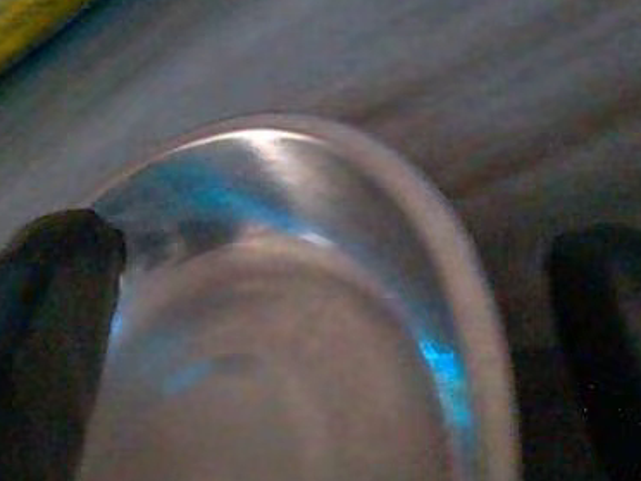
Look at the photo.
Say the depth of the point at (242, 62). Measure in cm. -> Approximately 19.3 cm
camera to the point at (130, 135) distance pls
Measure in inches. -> Approximately 8.4 in
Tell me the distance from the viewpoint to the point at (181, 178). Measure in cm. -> Approximately 15.1 cm
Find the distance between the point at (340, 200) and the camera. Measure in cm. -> Approximately 12.7 cm
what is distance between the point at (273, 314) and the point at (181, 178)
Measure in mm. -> Approximately 37 mm
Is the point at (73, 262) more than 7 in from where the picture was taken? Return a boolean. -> False
